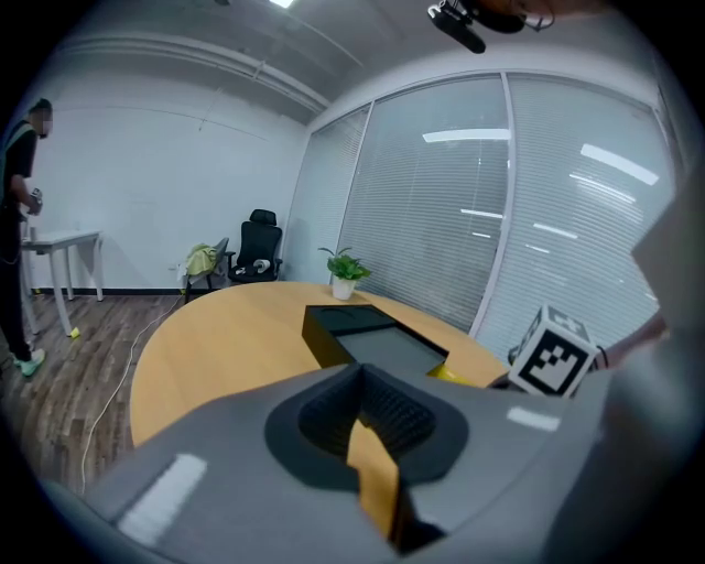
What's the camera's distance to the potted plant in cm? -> 70.2
